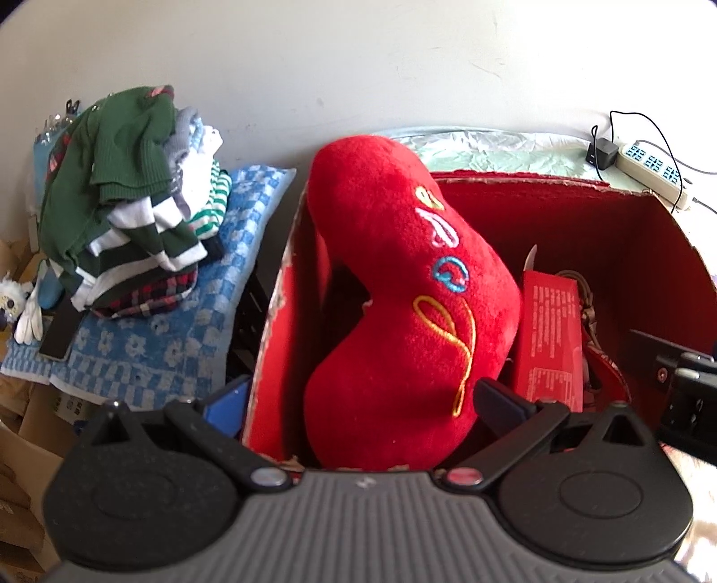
Prompt: So how far away from us is the spot at pixel (277, 367) in this picture?
A) 0.254 metres
B) 0.149 metres
C) 0.087 metres
D) 0.051 metres
Response: B) 0.149 metres

Prompt: Which has the larger distance to the camera, the spot at pixel (165, 237) or the spot at pixel (318, 389)?
A) the spot at pixel (165, 237)
B) the spot at pixel (318, 389)
Response: A) the spot at pixel (165, 237)

Prompt: please estimate depth for the spot at pixel (118, 219)
A) 0.130 metres
B) 0.269 metres
Response: B) 0.269 metres

Prompt: Camera-to-blue checked towel seen at (179, 323) range?
A) 0.598 metres
B) 0.333 metres
Response: B) 0.333 metres

Prompt: Depth to the open red cardboard box seen at (605, 224), please.
A) 0.222 metres
B) 0.156 metres
Response: A) 0.222 metres

Prompt: Give me the depth of the spot at pixel (606, 395).
A) 0.175 metres
B) 0.316 metres
Response: A) 0.175 metres

Prompt: Distance from camera to the spot at pixel (205, 341) minus distance to the spot at pixel (377, 385): what is it?
A) 0.172 metres
B) 0.094 metres
C) 0.316 metres
Response: A) 0.172 metres

